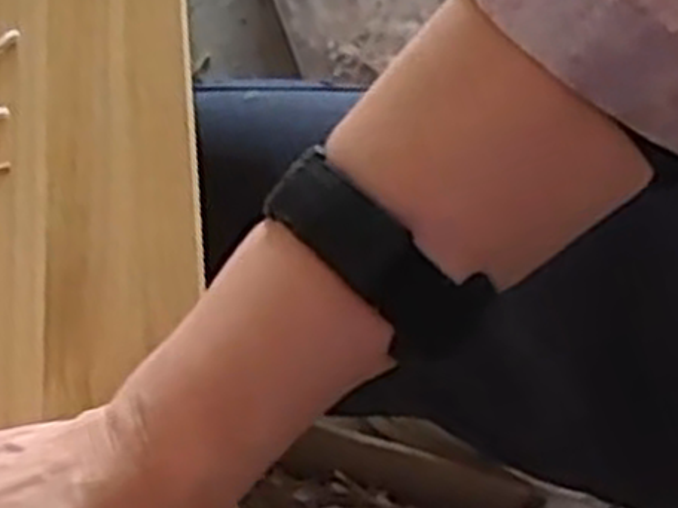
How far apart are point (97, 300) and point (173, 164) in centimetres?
7.3

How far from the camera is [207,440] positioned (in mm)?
335

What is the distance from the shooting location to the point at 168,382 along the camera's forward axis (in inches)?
13.54

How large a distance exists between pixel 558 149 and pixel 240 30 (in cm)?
82.0

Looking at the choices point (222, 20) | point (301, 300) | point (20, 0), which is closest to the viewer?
point (301, 300)

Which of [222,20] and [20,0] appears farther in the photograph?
[222,20]

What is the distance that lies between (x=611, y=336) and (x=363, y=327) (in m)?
0.145

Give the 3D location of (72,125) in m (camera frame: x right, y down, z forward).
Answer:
(-0.109, -0.052, 0.472)

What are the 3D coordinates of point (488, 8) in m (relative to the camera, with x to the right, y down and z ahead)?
(0.041, -0.068, 0.328)

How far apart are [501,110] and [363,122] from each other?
0.135 ft

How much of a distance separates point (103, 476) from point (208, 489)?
30 mm

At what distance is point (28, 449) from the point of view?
352 mm

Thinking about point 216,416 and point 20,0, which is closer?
point 216,416

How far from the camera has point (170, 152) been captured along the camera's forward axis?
1.588 feet

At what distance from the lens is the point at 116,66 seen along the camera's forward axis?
0.495m

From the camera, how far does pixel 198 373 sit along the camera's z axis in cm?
34.1

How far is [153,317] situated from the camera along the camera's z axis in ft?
1.453

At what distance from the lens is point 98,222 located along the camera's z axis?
1.490 ft

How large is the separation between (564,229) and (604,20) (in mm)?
67

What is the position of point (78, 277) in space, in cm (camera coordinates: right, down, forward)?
(-9.8, 0.9, 44.0)

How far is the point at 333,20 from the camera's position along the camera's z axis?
95.2 centimetres

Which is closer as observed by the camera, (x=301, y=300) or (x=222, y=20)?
(x=301, y=300)

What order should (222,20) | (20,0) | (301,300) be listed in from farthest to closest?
(222,20), (20,0), (301,300)
